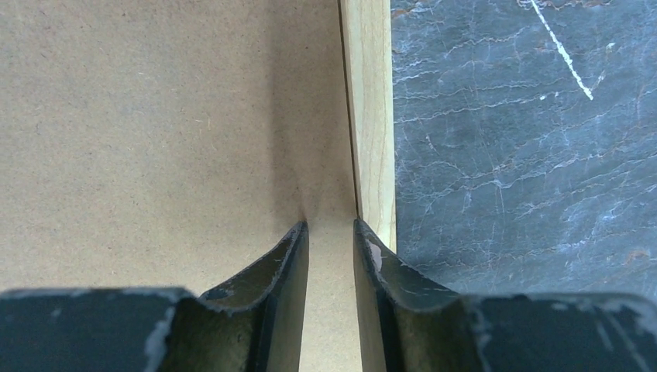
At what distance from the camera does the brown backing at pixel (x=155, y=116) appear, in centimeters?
11.7 cm
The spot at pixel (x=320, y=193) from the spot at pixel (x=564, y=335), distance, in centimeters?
11.8 cm
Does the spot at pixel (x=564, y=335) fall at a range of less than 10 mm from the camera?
no
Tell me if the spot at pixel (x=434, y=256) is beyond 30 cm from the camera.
no
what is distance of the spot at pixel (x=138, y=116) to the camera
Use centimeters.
11.6 cm
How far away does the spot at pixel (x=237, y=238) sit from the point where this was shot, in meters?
0.147 m
